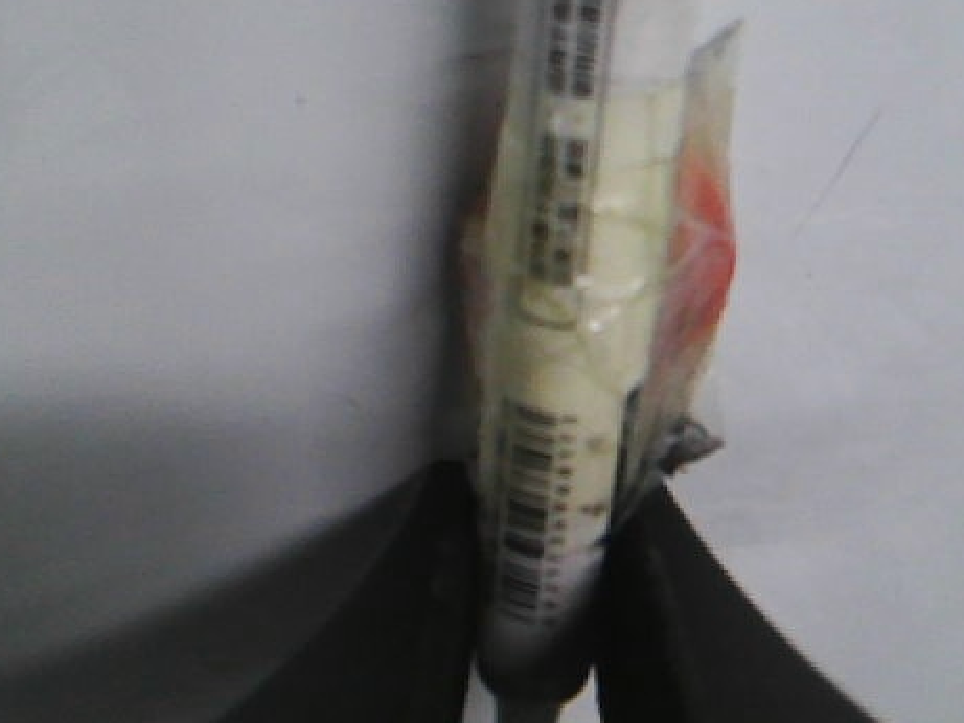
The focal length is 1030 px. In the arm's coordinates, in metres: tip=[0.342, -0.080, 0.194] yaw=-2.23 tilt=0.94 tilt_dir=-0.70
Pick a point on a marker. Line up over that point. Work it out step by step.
Marker: pixel (578, 228)
Spot straight below the gripper: (541, 541)
Error right in the image ≈ -0.002 m
Error up in the image ≈ 0.014 m
Image right, in the arm's axes = (cos(yaw), sin(yaw)) = (cos(-2.23), sin(-2.23)) = (-0.612, -0.790)
Image up, in the arm's axes = (-sin(yaw), cos(yaw)) = (0.790, -0.612)
Move = error right × image right + error up × image up = -0.002 × (-0.612, -0.790) + 0.014 × (0.790, -0.612) = (0.012, -0.007) m
New position = tip + move = (0.342, -0.080) + (0.012, -0.007) = (0.354, -0.087) m
Distance to move = √(0.012² + (-0.007)²) = 0.014 m
Lined up before moving (within 0.02 m)? 0.014 < 0.02, so yes
